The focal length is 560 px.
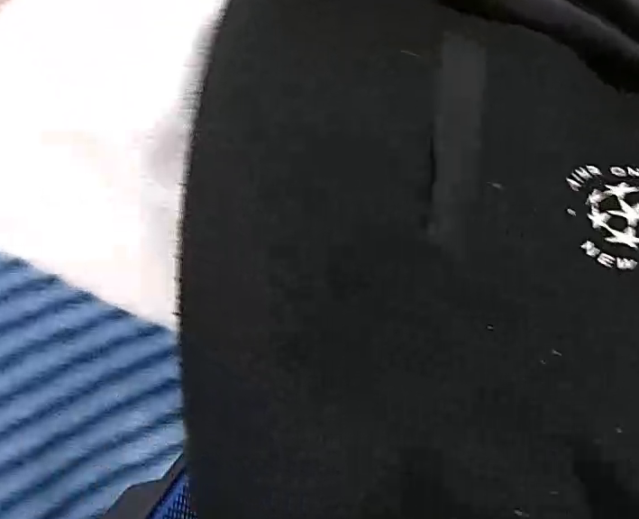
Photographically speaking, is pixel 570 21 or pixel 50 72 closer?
pixel 50 72

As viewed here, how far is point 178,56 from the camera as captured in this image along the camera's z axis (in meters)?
0.16

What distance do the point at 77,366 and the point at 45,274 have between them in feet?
0.07

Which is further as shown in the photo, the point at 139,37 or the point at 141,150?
the point at 139,37

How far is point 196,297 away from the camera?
10.9 centimetres

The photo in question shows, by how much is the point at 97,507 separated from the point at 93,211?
0.209ft

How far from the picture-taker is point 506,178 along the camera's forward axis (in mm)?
162

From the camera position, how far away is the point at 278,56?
0.14m

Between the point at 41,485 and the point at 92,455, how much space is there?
13 millimetres

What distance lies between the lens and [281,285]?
115 millimetres

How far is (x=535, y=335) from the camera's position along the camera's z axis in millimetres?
130

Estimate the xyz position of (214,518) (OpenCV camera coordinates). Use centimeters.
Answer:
(-2.1, 4.4, 9.0)

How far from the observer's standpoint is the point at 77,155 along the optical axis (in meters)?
0.13

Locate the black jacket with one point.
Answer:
[471,255]

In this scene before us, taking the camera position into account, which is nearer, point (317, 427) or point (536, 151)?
point (317, 427)

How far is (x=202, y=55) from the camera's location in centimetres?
15.8

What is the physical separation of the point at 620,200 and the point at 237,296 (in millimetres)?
142

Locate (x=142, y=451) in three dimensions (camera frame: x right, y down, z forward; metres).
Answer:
(-0.037, 0.037, 0.104)
